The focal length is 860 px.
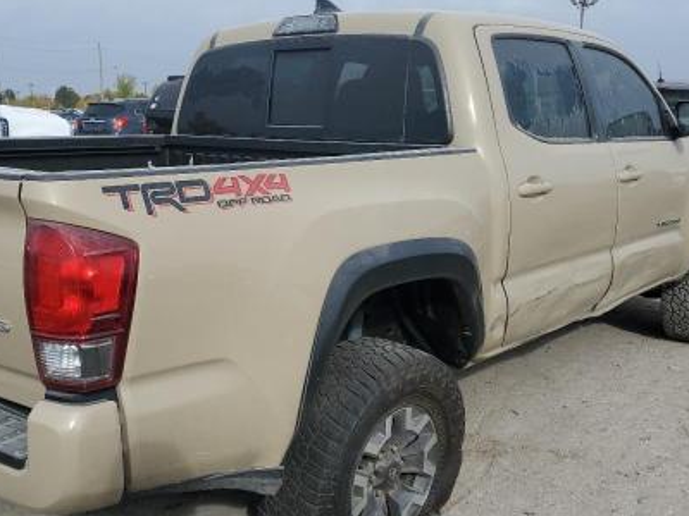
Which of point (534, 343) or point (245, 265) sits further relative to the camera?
point (534, 343)

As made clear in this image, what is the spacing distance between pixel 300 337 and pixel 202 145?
2027mm

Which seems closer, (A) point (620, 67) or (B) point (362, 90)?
(B) point (362, 90)

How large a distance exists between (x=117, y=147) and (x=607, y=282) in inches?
99.4

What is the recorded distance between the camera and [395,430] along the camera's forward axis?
2928 millimetres

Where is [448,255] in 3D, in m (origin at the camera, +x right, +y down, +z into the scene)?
(0.36, -0.01, 3.06)

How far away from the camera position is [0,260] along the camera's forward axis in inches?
82.2

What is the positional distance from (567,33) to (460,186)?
1437mm

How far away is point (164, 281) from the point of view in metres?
2.11

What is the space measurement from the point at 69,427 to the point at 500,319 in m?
1.97

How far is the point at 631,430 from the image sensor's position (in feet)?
13.9

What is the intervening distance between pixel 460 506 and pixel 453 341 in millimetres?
640

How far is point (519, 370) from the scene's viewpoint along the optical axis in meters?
5.01

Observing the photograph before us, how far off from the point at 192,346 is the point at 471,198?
1.41m

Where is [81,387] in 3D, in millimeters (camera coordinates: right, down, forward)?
(-637, 316, 2048)

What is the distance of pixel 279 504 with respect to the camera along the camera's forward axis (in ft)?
8.80

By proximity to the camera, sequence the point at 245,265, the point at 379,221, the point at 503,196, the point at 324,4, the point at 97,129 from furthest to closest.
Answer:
1. the point at 97,129
2. the point at 324,4
3. the point at 503,196
4. the point at 379,221
5. the point at 245,265

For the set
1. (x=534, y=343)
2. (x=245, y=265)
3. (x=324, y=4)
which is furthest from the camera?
(x=534, y=343)

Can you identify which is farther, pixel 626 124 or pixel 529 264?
pixel 626 124

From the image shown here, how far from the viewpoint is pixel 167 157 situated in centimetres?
444

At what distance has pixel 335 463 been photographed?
261 cm

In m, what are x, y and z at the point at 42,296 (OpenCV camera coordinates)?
(-0.72, 0.09, 2.02)

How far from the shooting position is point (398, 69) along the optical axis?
353cm
